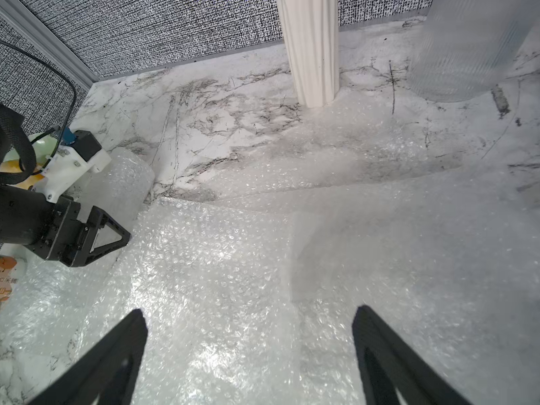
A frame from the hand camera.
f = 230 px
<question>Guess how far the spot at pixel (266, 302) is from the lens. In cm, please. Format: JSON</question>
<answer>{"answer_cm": 25.8}</answer>
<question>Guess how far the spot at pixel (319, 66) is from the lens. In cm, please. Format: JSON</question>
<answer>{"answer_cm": 28.3}</answer>
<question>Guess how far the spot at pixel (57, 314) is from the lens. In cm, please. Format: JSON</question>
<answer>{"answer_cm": 32.7}</answer>
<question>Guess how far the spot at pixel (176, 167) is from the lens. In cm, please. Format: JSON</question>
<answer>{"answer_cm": 38.2}</answer>
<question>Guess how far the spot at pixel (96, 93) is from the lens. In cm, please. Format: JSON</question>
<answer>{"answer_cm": 56.5}</answer>
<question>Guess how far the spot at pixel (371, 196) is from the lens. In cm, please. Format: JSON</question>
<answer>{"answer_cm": 27.5}</answer>
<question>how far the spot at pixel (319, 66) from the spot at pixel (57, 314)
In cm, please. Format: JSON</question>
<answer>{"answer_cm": 51.5}</answer>
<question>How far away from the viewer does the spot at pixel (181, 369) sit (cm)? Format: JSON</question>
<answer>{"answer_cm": 25.3}</answer>
